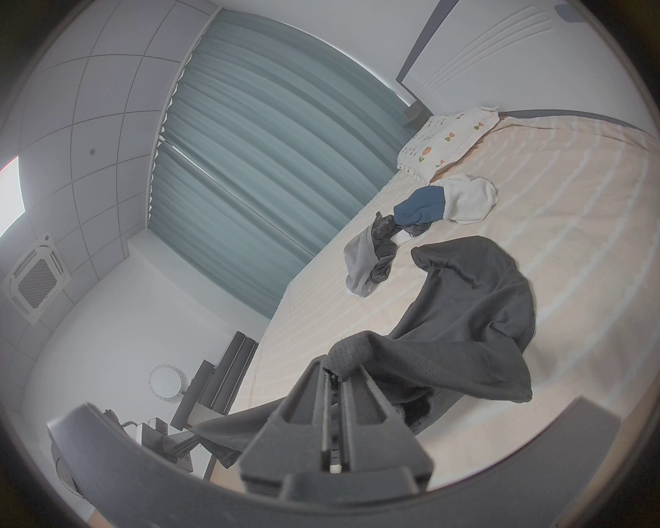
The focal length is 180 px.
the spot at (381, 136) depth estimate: 1.25 metres.
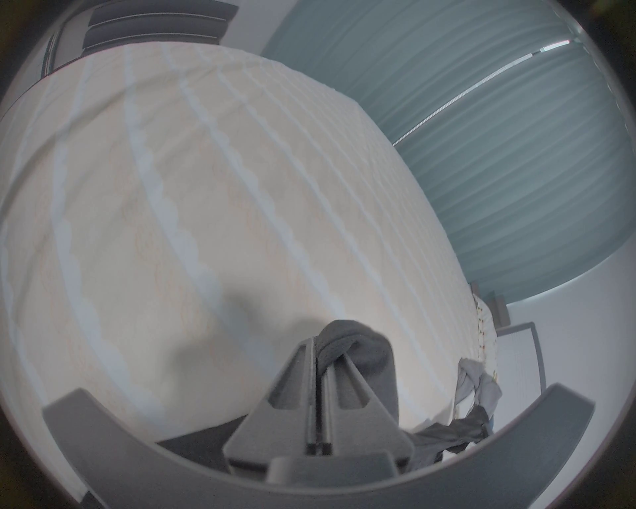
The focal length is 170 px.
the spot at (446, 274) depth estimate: 0.51 metres.
